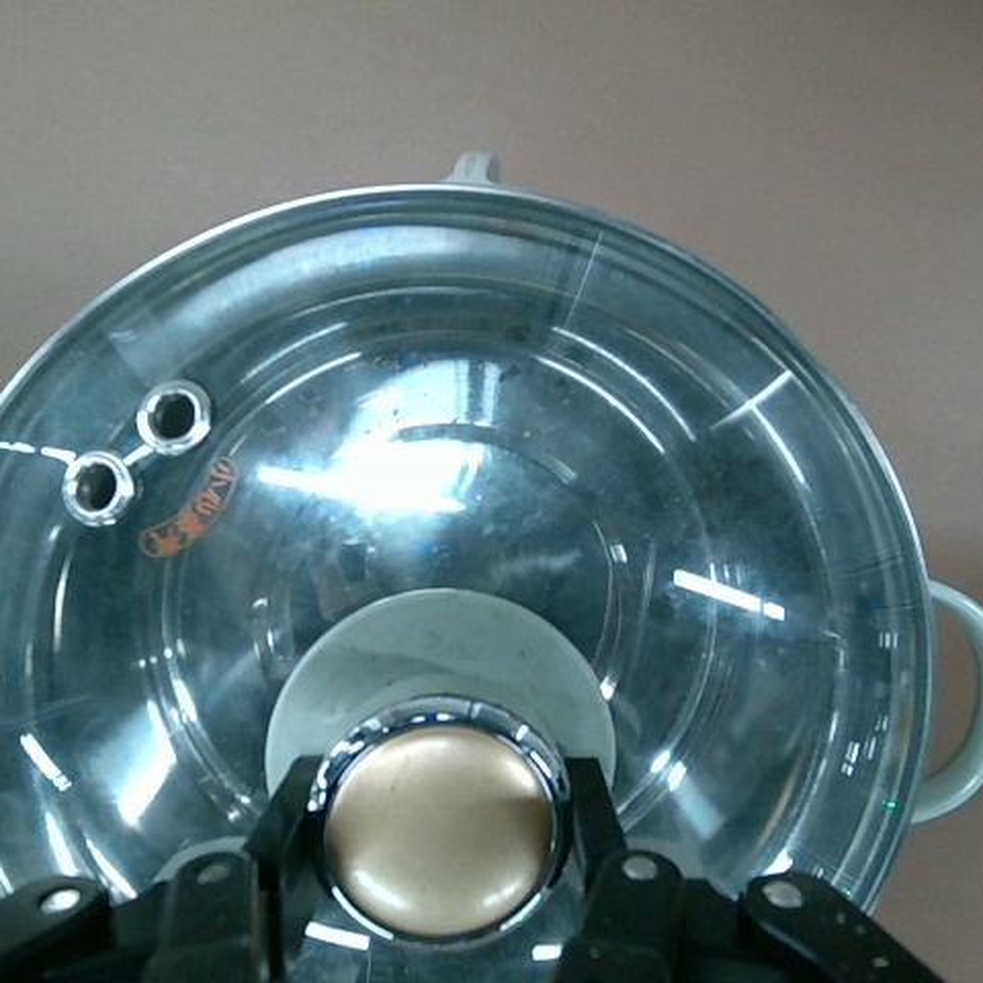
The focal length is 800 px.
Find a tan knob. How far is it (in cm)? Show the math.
Position in the image: (443, 822)
Edge pixels: (324, 831), (558, 831)
Size in pixels = 558 - 324 = 234 px
Physical size ≈ 3.9 cm
Depth = focal length * physical size / size in pixels = 800 * 3.9 / 234 = 13.3 cm
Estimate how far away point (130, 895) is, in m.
0.195
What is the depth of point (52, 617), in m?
0.189
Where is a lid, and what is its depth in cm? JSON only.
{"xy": [451, 472], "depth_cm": 21.5}
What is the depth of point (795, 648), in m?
0.217
